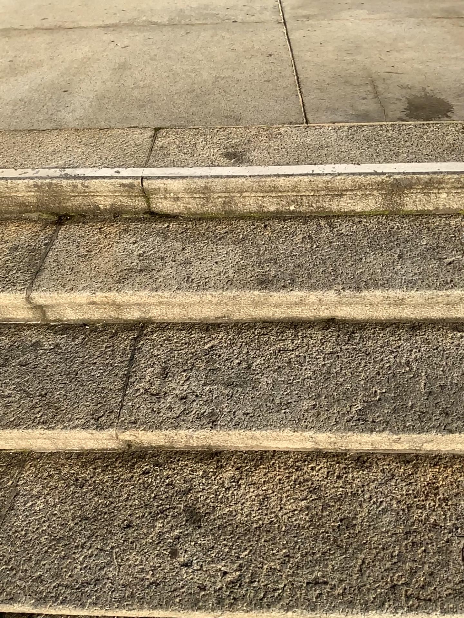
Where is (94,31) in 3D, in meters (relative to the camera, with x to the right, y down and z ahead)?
(-0.71, -1.41, 2.66)

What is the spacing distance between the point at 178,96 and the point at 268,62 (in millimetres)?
514

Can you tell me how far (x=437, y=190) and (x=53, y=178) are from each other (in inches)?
42.4

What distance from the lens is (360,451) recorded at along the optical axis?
3.91 ft

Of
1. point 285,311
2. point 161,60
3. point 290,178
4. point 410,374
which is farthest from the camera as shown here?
point 161,60

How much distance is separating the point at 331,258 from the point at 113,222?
2.08ft

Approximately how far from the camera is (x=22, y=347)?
4.30ft

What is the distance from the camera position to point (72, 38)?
2561 mm

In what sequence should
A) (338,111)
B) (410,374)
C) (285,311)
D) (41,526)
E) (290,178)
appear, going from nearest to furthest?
1. (41,526)
2. (410,374)
3. (285,311)
4. (290,178)
5. (338,111)

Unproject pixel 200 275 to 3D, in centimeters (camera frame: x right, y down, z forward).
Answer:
(-8, -7, 129)

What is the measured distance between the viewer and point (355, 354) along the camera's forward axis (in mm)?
1255

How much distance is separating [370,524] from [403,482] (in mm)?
131

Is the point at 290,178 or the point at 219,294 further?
the point at 290,178

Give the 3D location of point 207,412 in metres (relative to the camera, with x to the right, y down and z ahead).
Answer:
(-0.05, 0.25, 1.14)

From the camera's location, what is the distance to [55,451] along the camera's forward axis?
1223 mm

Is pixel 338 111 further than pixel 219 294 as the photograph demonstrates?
Yes

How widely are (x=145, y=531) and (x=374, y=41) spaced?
2.29 meters

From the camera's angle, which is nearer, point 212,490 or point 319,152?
point 212,490

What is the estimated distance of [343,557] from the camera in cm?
103

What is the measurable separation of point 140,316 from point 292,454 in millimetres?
514

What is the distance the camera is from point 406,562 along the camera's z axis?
102cm

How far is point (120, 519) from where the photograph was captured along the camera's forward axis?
1.10 m

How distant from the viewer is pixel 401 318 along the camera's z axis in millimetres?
1312
